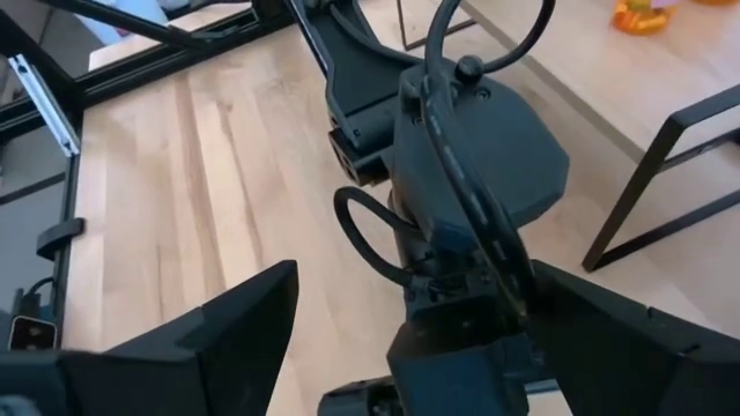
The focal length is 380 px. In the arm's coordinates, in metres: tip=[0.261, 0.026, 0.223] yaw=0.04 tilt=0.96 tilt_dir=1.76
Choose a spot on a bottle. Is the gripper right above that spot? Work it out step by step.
Bottle: pixel (641, 17)
Going straight down, the gripper lands at: (447, 388)
Offset right in the picture ≈ 0.172 m
Offset up in the picture ≈ 0.221 m
Picture right, in the arm's axes = (cos(yaw), sin(yaw)) = (cos(0.04), sin(0.04)) = (0.999, 0.040)
Picture up, in the arm's axes = (-sin(yaw), cos(yaw)) = (-0.040, 0.999)
Move = offset right × picture right + offset up × picture up = 0.172 × (0.999, 0.040) + 0.221 × (-0.040, 0.999) = (0.163, 0.228) m
Target = tip + move = (0.261, 0.026) + (0.163, 0.228) = (0.424, 0.254) m
Length of the move = √(0.163² + 0.228²) = 0.280 m
Lined up (within 0.02 m)? 0.280 ≥ 0.02, so no
